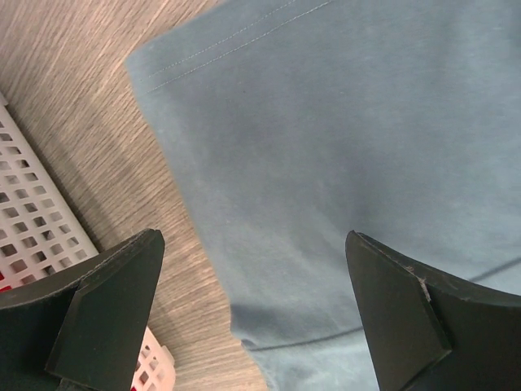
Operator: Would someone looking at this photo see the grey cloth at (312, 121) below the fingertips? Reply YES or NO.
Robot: NO.
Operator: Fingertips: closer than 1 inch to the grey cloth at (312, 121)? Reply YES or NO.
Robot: NO.
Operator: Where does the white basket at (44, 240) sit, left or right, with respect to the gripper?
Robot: Left.
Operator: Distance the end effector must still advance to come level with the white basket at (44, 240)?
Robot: 2.7 centimeters.
